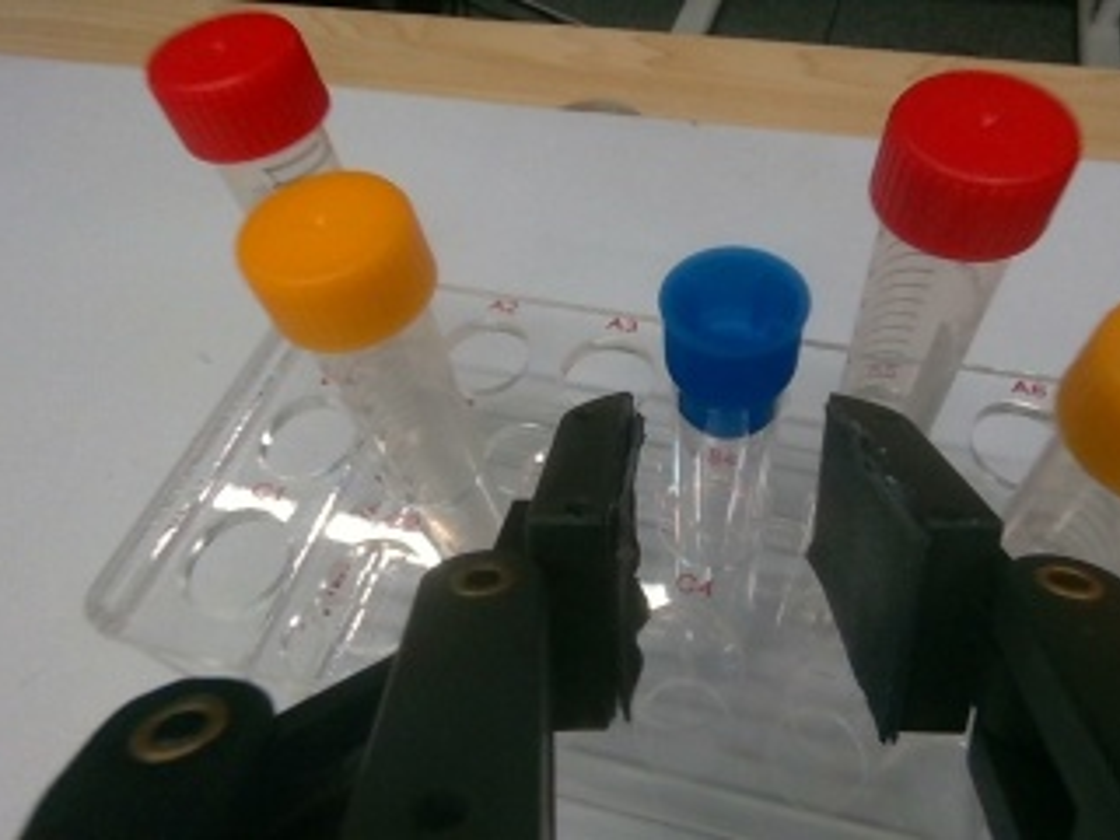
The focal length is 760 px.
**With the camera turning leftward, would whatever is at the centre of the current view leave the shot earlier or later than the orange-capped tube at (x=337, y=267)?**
earlier

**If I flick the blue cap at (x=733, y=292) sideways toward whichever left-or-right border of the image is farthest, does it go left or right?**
left

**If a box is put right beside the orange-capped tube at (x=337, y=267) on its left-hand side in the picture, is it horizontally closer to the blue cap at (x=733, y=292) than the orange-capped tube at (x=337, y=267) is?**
no

